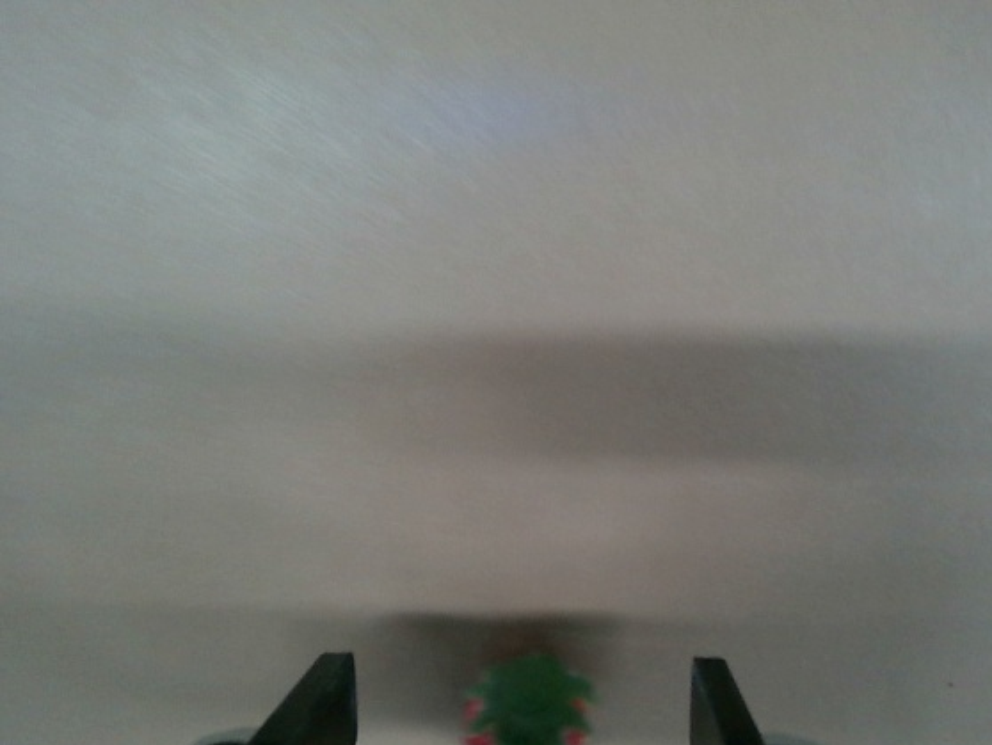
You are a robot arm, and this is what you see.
Side offset from my fingertips to the strawberry (centimeters)?
Left: 0.1 centimeters

